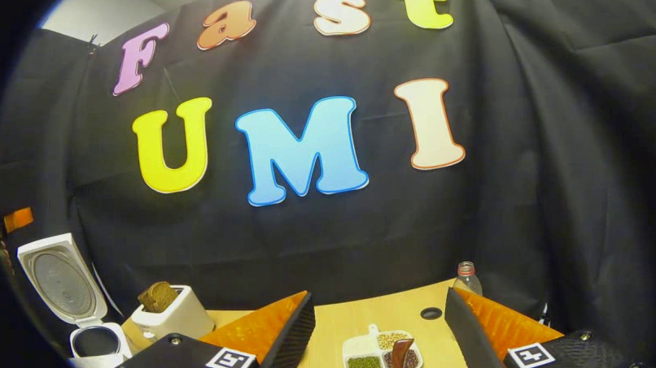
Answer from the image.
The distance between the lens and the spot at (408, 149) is 27.5 in.
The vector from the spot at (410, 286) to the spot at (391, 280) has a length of 2.5 in.
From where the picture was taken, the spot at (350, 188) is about 27.7 in away.
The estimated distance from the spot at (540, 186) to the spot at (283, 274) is 31.9 in.
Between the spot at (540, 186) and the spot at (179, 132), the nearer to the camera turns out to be the spot at (540, 186).
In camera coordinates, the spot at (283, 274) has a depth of 28.2 in.
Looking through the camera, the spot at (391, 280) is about 27.6 in away.
